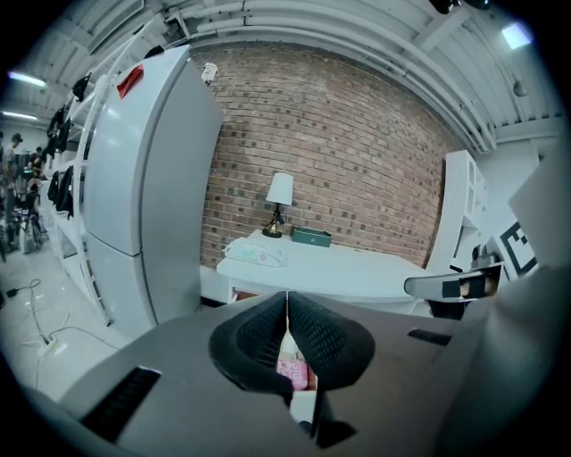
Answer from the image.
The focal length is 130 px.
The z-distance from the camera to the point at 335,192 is 0.956 meters.
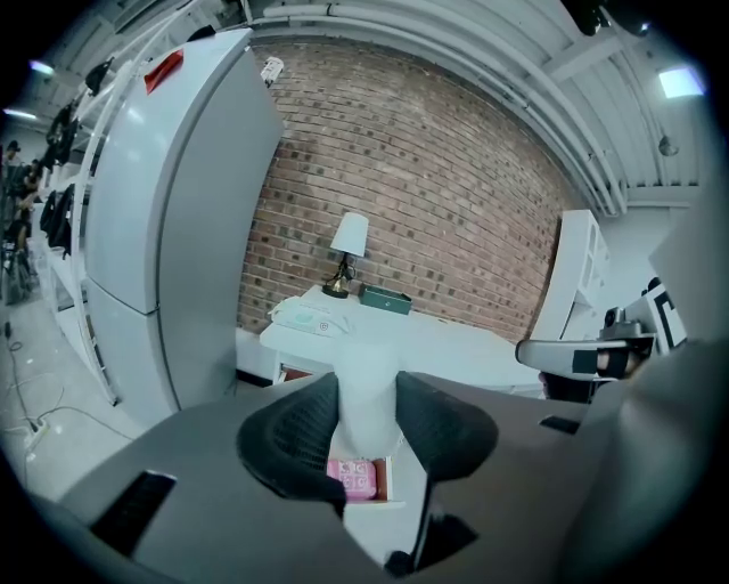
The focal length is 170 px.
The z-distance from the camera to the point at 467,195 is 0.918 meters.
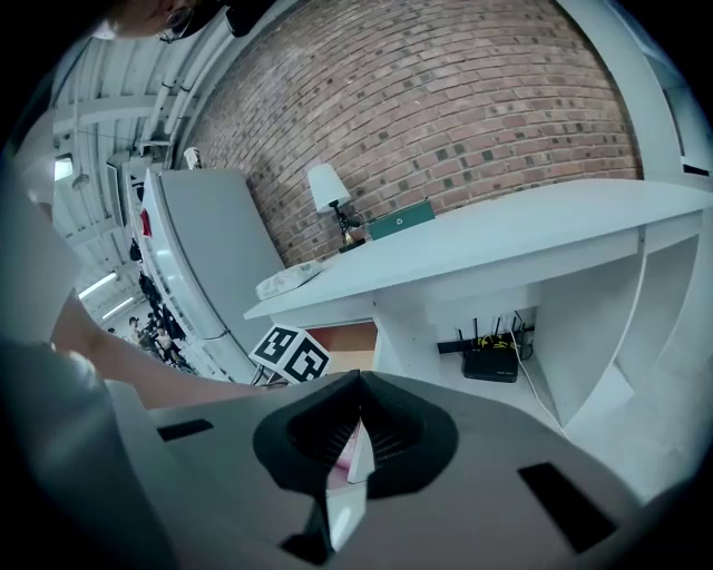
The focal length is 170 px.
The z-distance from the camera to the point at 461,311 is 0.739 meters.
